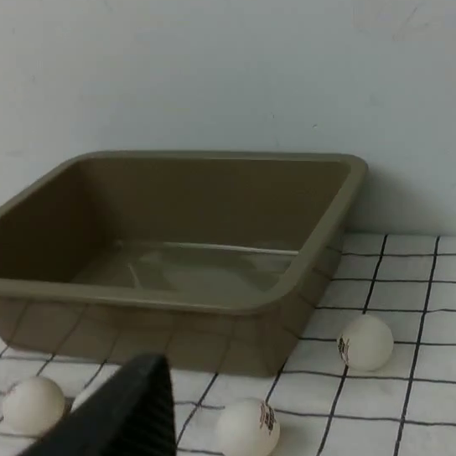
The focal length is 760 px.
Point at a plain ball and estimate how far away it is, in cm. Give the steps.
Position in the image: (249, 428)
Endpoints: (217, 440), (278, 423)
Span in pixels = sqrt((278 - 217)^2 + (440 - 423)^2) = 63 px
Actual span: about 3.9 cm
Depth = focal length * actual span / span in pixels = 760 * 3.9 / 63 = 47.0 cm
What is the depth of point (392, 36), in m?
0.608
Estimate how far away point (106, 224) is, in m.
0.741
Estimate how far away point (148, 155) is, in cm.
70.7
